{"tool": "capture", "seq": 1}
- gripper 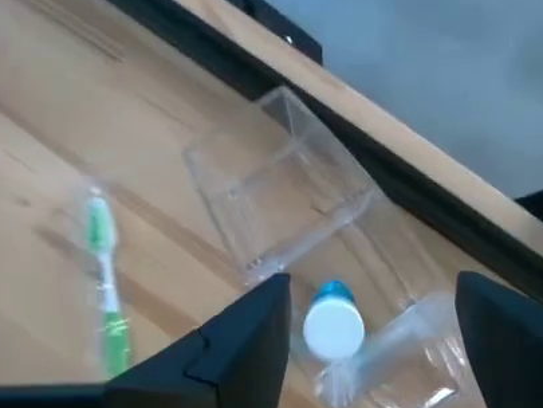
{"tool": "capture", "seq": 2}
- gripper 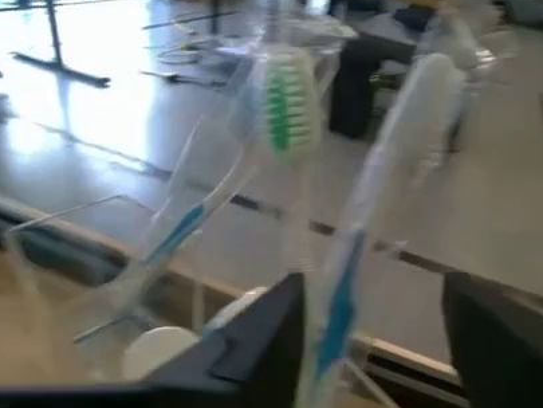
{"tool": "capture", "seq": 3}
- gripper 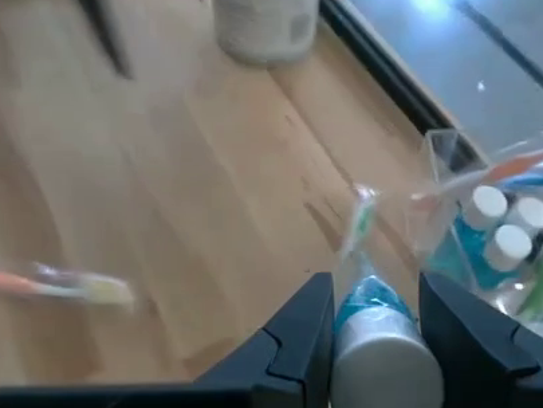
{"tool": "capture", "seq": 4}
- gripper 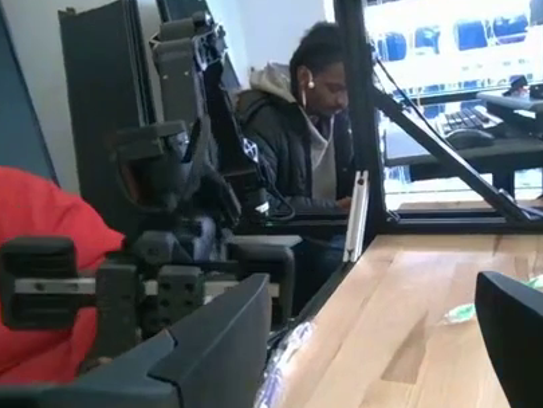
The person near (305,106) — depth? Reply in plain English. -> Approximately 125.9cm.
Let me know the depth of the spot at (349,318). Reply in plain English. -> About 46.7cm.
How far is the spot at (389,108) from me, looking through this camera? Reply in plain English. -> Roughly 63.1cm.
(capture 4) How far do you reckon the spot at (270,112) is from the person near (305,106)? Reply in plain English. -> Best guess: 10.6cm.
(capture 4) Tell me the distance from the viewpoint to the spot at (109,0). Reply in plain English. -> The depth is 267.1cm.
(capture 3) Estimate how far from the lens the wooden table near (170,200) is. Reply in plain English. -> Roughly 36.8cm.
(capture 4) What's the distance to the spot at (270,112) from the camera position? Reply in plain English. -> I'd estimate 123.0cm.
